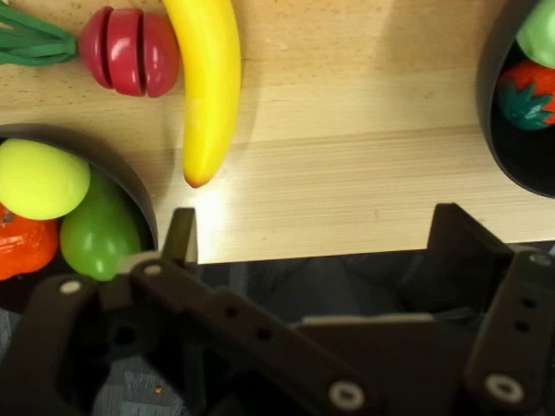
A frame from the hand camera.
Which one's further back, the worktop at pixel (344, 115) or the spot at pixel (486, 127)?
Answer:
the worktop at pixel (344, 115)
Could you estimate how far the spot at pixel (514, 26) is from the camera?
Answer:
22.8 centimeters
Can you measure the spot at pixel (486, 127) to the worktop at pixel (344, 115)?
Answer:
9.5 centimeters
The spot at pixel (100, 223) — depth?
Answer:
29.5 centimeters
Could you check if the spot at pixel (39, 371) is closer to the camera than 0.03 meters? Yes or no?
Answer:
no
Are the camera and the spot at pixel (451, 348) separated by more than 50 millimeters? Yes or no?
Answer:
yes
